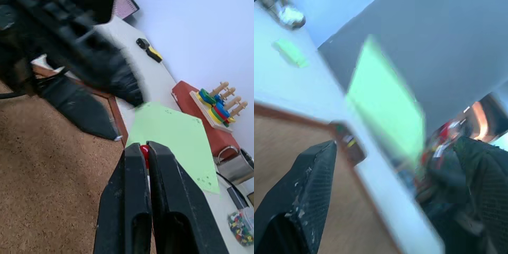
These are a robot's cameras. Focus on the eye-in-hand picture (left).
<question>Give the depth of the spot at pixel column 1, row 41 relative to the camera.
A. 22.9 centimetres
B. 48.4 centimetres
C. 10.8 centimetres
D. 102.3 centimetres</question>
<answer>C. 10.8 centimetres</answer>
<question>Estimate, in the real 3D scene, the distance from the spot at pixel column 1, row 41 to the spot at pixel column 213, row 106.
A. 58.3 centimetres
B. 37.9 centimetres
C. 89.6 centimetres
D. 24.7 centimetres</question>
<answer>A. 58.3 centimetres</answer>
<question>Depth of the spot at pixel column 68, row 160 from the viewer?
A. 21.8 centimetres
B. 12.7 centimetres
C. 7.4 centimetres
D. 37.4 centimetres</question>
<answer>A. 21.8 centimetres</answer>
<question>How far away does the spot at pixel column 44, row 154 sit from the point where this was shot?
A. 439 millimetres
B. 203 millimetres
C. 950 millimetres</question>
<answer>B. 203 millimetres</answer>
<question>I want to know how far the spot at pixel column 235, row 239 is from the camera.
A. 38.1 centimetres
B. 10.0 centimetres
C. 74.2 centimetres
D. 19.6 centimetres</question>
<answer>A. 38.1 centimetres</answer>
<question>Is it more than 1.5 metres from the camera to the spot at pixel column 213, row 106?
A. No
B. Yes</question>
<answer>A. No</answer>
